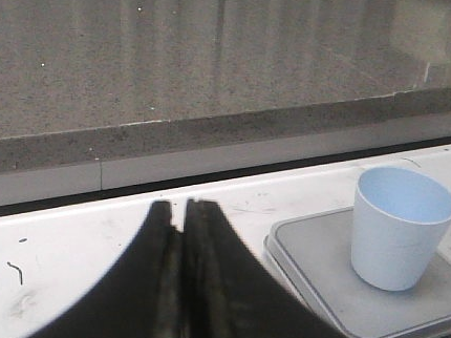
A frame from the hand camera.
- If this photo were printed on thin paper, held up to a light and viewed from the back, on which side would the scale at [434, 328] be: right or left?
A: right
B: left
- B: left
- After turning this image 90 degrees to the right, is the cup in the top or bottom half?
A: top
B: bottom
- B: bottom
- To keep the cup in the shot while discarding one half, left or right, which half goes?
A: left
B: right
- A: left
